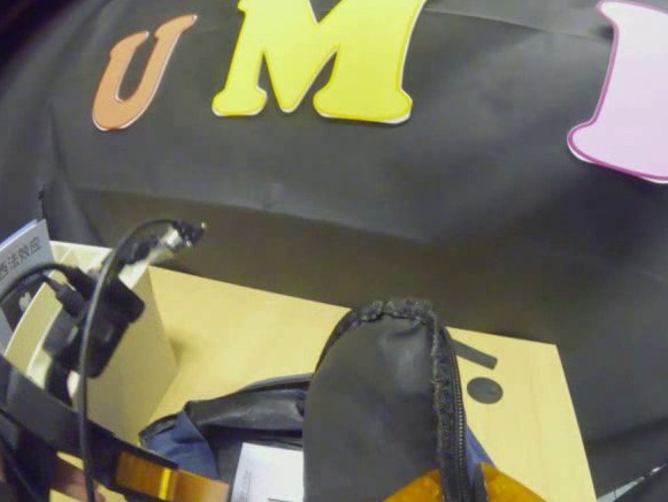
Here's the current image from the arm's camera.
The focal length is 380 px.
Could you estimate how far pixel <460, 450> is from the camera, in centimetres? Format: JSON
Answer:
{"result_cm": 11.1}
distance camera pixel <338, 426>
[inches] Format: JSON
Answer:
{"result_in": 5.8}
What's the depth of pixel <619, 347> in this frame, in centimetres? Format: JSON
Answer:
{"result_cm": 46.7}
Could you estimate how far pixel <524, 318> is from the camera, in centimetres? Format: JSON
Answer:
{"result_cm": 54.4}
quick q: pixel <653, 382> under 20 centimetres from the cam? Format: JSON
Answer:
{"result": false}
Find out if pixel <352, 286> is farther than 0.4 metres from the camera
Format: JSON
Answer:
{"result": true}
